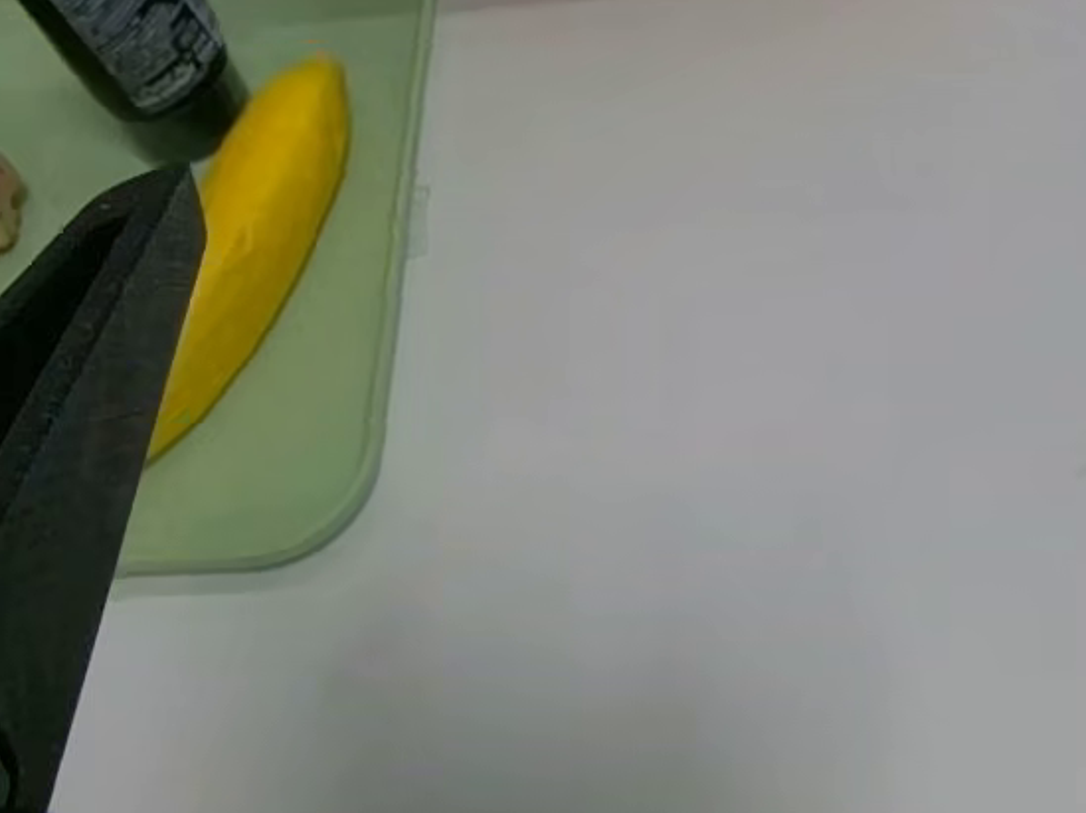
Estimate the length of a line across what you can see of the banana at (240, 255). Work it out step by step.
Actual size: about 14.2 cm
Opposite edges: (156, 455), (323, 58)
Size in pixels = sqrt((323 - 156)^2 + (455 - 58)^2) = 431 px
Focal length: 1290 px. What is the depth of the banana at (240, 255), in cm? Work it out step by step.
Depth = focal length * actual size / size in pixels = 1290 * 14.2 / 431 = 42.5 cm
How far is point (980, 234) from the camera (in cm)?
38.9
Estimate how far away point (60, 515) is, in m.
0.086
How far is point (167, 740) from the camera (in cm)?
33.5
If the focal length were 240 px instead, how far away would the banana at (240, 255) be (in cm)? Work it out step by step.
Depth = focal length * actual size / size in pixels = 240 * 14.2 / 431 = 7.9 cm
